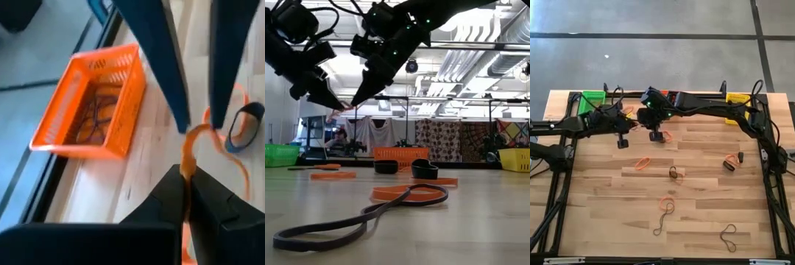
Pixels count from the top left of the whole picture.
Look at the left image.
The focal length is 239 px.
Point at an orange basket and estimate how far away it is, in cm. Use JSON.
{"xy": [93, 104], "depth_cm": 35.5}
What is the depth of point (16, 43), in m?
2.82
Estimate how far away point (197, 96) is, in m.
0.30
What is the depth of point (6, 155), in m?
1.80
